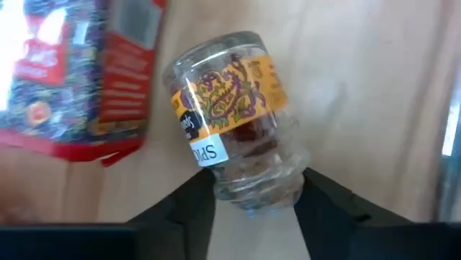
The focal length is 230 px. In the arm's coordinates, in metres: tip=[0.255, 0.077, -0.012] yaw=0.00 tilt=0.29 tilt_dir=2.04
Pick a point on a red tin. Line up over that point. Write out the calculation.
Red tin: at (79, 79)
Where the gripper would land: (254, 172)
Offset right in the image: about -0.052 m
Offset up in the image: about 0.039 m
Image right, in the arm's axes = (cos(yaw), sin(yaw)) = (cos(0.00), sin(0.00)) = (1.000, 0.000)
Image up, in the arm's axes = (-sin(yaw), cos(yaw)) = (0.000, 1.000)
Move = offset right * image right + offset up * image up = -0.052 * (1.000, 0.000) + 0.039 * (0.000, 1.000) = (-0.052, 0.039) m
Target = tip + move = (0.255, 0.077) + (-0.052, 0.039) = (0.203, 0.116) m
Length of the move = sqrt((-0.052)^2 + 0.039^2) = 0.065 m
Lined up before the move (within 0.02 m)? 0.065 >= 0.02, so no
